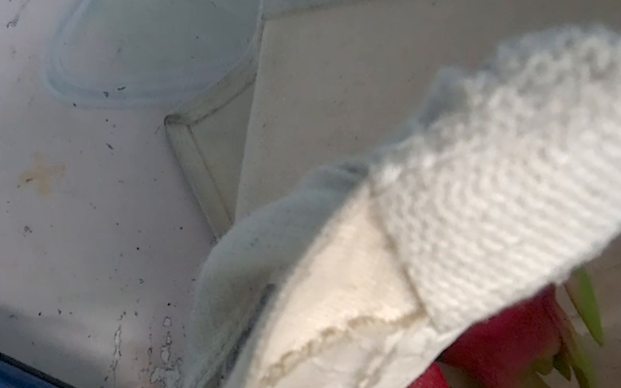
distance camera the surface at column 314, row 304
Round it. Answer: 8 cm
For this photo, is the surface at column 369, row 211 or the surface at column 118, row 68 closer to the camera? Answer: the surface at column 369, row 211
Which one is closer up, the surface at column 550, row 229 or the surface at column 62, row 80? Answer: the surface at column 550, row 229
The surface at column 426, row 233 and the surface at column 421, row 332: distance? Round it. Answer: 2 cm
